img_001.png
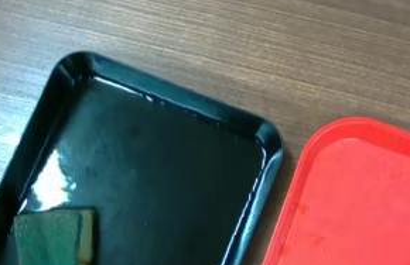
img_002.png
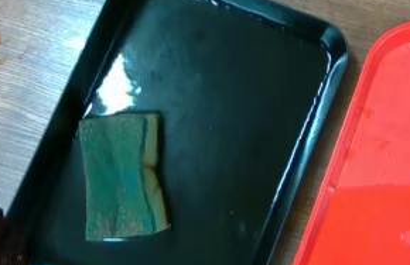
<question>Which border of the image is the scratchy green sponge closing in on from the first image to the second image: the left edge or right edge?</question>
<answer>right edge</answer>
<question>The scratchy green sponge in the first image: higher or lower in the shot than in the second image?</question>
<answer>lower</answer>
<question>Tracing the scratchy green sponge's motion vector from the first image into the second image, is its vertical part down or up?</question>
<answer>up</answer>
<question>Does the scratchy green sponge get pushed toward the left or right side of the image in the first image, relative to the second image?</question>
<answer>left</answer>
